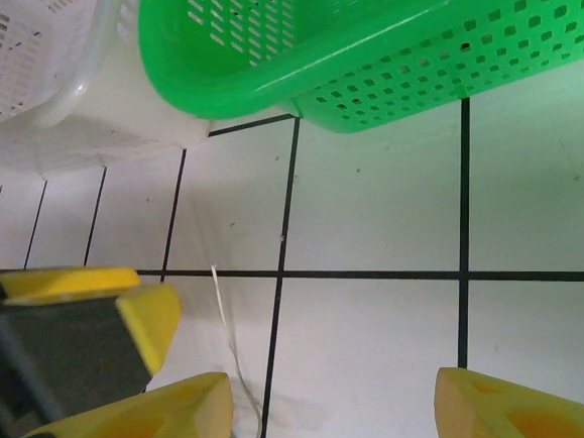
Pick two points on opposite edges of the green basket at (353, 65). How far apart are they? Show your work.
Physical size ≈ 17.4 cm
Opposite edges: (144, 65), (556, 65)
Size in the image = 556 − 144 = 412 px
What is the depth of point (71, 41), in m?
0.421
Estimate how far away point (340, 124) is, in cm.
19.9
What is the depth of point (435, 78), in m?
0.163
